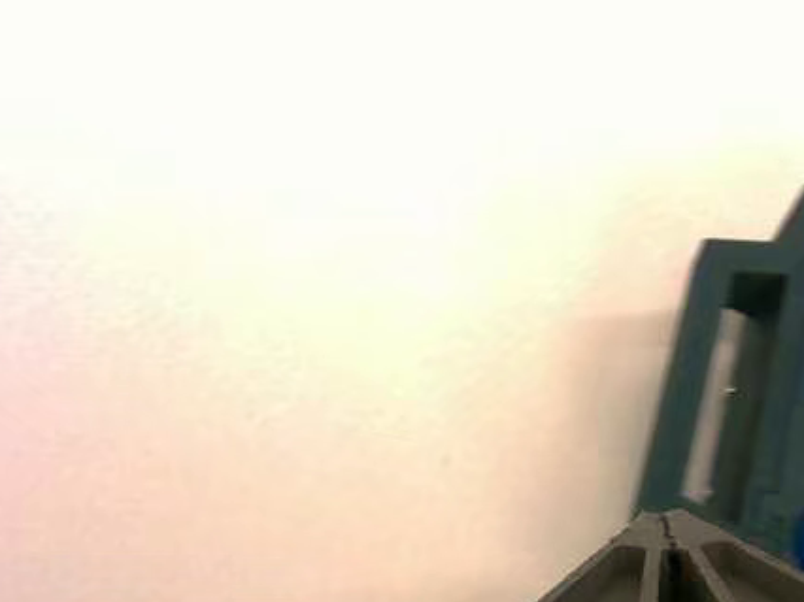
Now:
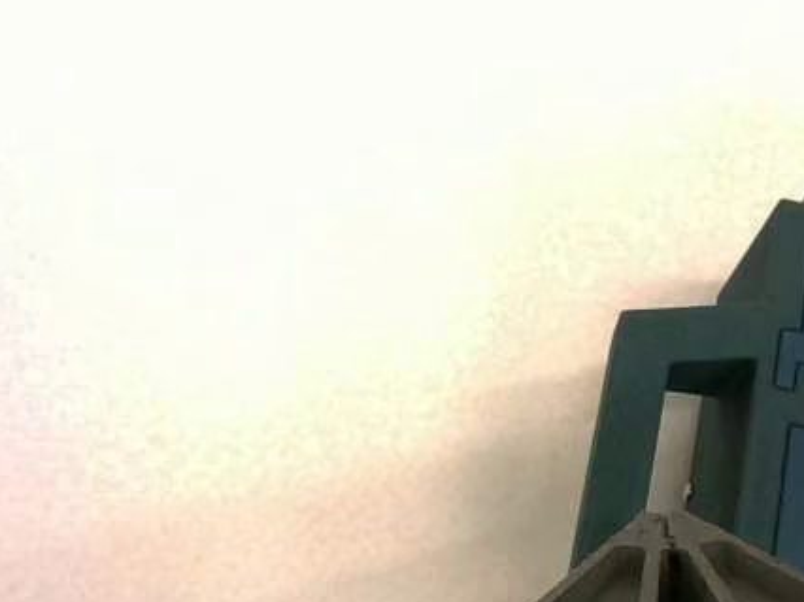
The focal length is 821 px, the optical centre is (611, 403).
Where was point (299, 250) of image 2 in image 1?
[460, 211]
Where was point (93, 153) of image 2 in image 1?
[321, 134]
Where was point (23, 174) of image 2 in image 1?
[273, 143]
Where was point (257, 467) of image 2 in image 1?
[423, 352]
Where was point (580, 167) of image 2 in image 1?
[660, 175]
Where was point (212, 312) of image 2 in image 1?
[398, 246]
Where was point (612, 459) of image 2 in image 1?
[693, 324]
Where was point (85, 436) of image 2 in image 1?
[306, 320]
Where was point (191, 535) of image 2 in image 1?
[375, 392]
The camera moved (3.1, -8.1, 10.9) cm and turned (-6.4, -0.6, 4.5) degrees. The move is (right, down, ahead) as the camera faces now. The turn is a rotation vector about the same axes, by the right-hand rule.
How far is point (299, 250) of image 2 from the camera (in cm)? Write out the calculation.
Match in image 1: (460, 211)
Lens distortion: small
Corrected for the turn = (460, 211) rotated by (6.4, 0.6, -4.5) degrees = (445, 125)
Parallax in x = 445 - 299 = 146 px
Pixels from centre = 445 - 611 = -166 px
Depth = (focal length × move right - pixels from centre × move ahead) / parallax = (821 × 3.1 - (-166) × 10.9) / 146 = (2545.1 - (-1809.4)) / 146 = 4354.5 / 146 = 29.8 cm
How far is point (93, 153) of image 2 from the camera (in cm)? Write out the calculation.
Match in image 1: (321, 134)
Lens distortion: small
Corrected for the turn = (321, 134) rotated by (6.4, 0.6, -4.5) degrees = (294, 54)
Parallax in x = 294 - 93 = 201 px
Pixels from centre = 294 - 611 = -317 px
Depth = (focal length × move right - pixels from centre × move ahead) / parallax = (821 × 3.1 - (-317) × 10.9) / 201 = (2545.1 - (-3455.3)) / 201 = 6000.4 / 201 = 29.9 cm
